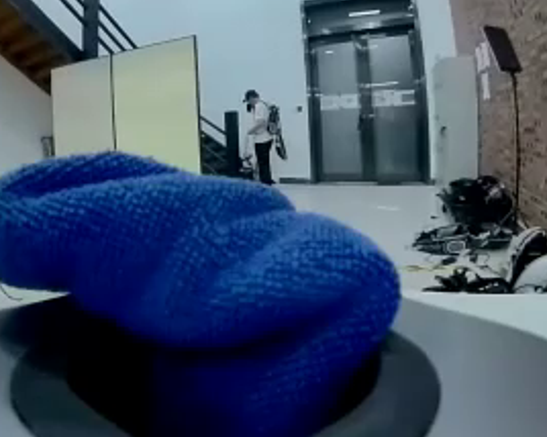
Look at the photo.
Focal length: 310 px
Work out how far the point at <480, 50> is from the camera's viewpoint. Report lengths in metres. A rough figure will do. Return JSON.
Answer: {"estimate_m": 2.98}
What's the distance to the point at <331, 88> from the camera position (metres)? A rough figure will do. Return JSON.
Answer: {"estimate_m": 4.98}
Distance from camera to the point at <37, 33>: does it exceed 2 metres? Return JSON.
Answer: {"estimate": true}
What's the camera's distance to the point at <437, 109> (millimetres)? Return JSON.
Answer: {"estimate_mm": 3848}
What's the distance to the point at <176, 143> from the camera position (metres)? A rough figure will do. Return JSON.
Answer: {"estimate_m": 2.31}
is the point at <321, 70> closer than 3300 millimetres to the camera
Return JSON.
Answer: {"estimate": false}
